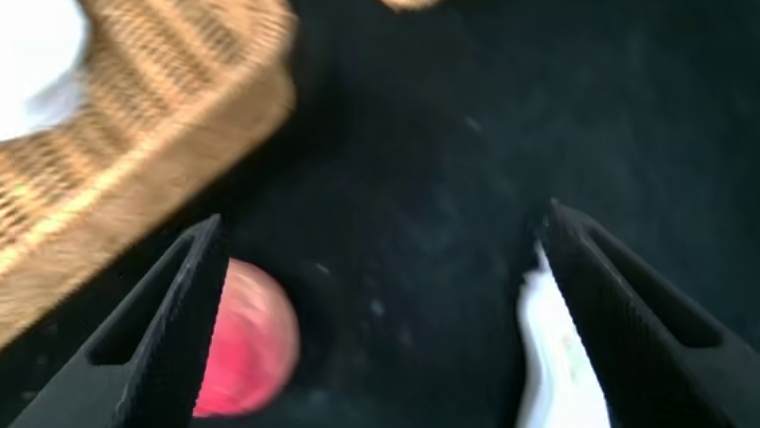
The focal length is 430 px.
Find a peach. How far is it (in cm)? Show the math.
Position in the image: (240, 357)
Opposite edges: (238, 414), (271, 276)
Span in pixels = sqrt((271 - 238)^2 + (414 - 276)^2) = 142 px
Physical span ≈ 5.8 cm
Distance from the camera = focal length * physical span / span in pixels = 430 * 5.8 / 142 = 17.6 cm
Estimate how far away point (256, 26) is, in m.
0.177
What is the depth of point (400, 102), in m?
0.244
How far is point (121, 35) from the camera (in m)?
0.229
